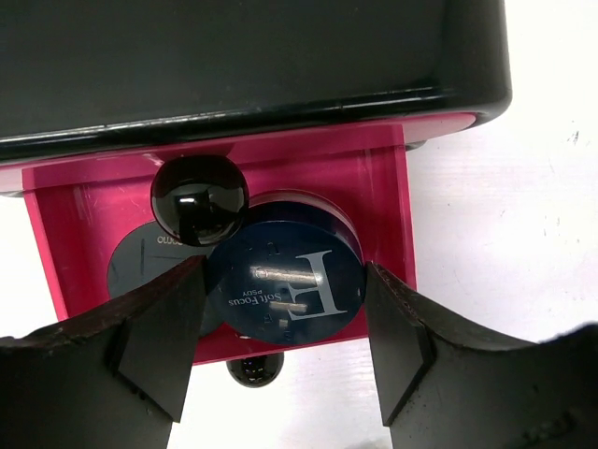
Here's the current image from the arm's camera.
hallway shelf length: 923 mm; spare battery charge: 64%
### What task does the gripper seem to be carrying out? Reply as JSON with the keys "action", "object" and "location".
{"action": "picking up or placing", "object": "round dark container", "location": "pink drawer"}

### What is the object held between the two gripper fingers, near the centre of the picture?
A round, dark blue cosmetic container

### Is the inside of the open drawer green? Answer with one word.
No

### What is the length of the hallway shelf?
923 mm

